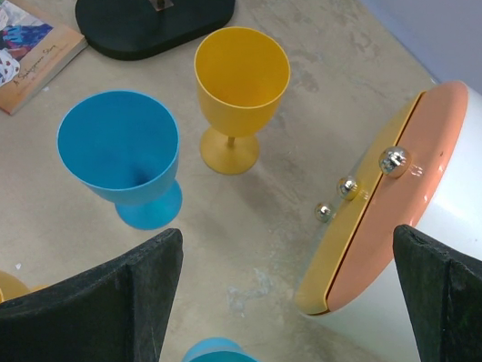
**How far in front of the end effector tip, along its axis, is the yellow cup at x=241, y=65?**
about 9.3 in

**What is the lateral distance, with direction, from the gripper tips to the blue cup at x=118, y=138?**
left by 5.9 in

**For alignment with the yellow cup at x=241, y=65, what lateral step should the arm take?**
left by 1.7 in

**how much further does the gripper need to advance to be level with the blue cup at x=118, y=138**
about 6.2 in

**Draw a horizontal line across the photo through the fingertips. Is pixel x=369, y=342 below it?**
yes

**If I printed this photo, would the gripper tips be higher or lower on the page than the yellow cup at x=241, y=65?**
lower

